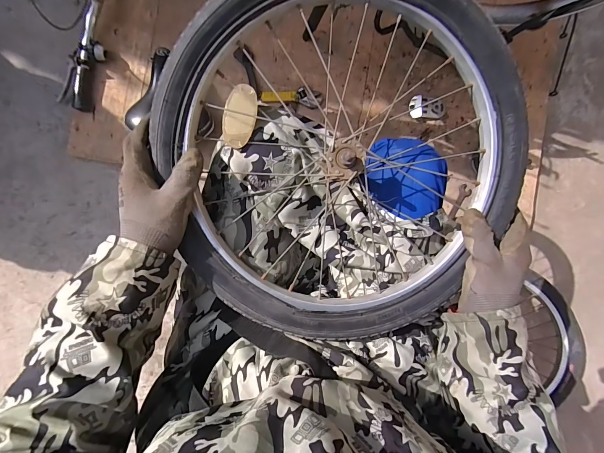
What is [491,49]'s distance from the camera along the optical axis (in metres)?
0.32

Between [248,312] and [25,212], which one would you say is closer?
[248,312]

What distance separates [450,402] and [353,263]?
20.4 centimetres

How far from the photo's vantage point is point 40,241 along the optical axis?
809 mm

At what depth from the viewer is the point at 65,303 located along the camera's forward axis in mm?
287

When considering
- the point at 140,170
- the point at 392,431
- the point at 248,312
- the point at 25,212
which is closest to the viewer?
the point at 392,431

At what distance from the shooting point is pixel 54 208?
0.81 meters

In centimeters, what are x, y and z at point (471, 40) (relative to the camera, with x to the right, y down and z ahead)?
(18.0, -19.7, 32.0)

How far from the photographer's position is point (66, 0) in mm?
868

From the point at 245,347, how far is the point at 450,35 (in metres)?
0.42

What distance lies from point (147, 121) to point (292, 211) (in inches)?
7.40

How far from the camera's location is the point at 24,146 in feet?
2.62

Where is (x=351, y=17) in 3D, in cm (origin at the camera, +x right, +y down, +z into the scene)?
(13.8, -57.7, 84.7)

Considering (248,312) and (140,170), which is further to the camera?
(248,312)

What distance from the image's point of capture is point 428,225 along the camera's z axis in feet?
1.23

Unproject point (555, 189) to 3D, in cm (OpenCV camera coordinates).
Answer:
(76.3, -11.0, 88.3)

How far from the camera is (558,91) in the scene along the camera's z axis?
882 mm

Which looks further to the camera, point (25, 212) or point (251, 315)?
point (25, 212)

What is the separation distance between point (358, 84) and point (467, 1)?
0.58 meters

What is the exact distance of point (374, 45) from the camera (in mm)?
849

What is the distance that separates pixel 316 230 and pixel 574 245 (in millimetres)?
952

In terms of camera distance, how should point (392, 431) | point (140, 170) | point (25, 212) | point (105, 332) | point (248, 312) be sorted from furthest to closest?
1. point (25, 212)
2. point (248, 312)
3. point (140, 170)
4. point (105, 332)
5. point (392, 431)

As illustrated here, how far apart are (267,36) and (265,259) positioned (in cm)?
72.2
